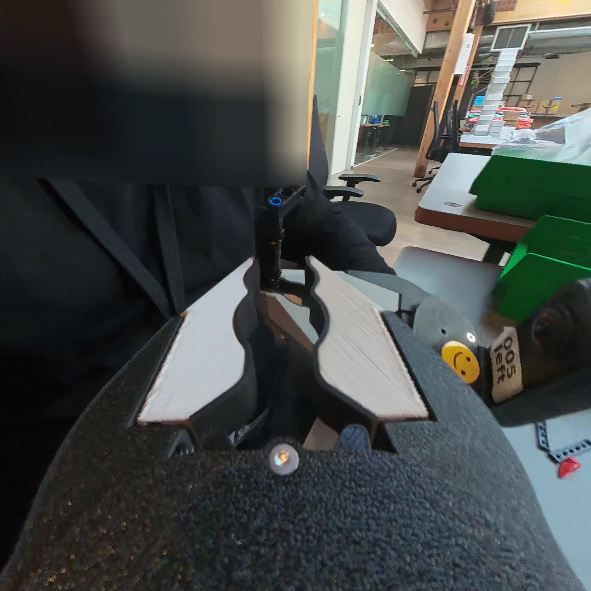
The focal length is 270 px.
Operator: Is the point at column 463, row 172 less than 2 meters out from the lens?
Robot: Yes
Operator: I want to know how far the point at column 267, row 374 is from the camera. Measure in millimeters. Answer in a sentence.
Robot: From the lens, the point at column 267, row 374 is about 339 millimeters away.
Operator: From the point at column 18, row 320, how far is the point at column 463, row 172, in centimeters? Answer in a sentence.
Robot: The vector from the point at column 18, row 320 to the point at column 463, row 172 has a length of 116.2 centimeters.
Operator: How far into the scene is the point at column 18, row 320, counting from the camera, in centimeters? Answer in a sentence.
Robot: The camera sees the point at column 18, row 320 at a depth of 17.7 centimeters.
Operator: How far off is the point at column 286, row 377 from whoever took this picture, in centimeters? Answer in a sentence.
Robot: The point at column 286, row 377 has a depth from the camera of 35.2 centimeters.
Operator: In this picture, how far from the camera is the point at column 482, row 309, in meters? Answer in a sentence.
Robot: The depth of the point at column 482, row 309 is 0.423 meters.
